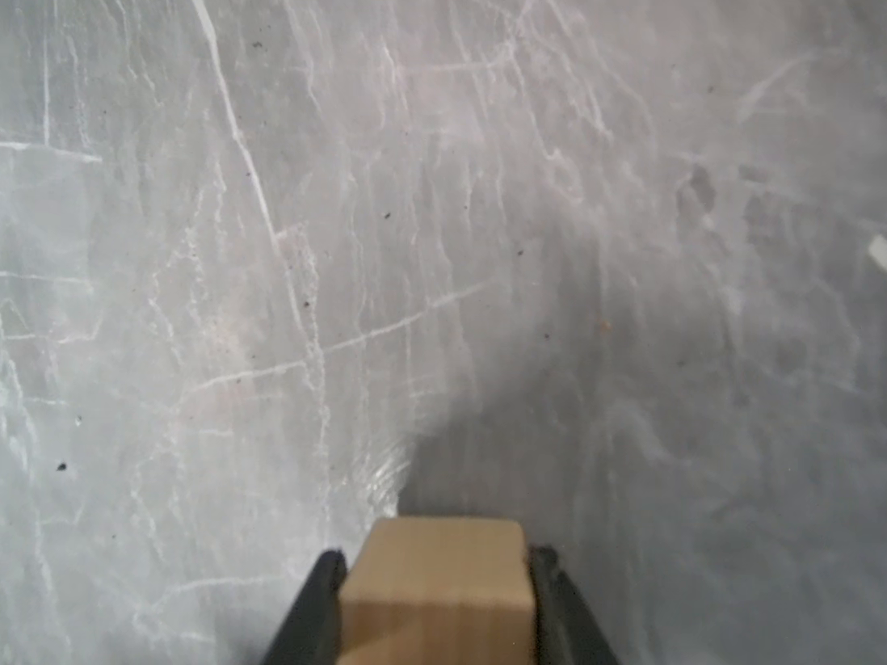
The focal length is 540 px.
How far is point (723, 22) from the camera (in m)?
0.10
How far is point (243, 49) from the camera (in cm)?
12.7
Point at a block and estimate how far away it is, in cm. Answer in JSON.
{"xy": [436, 604], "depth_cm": 7.7}
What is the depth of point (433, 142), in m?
0.11
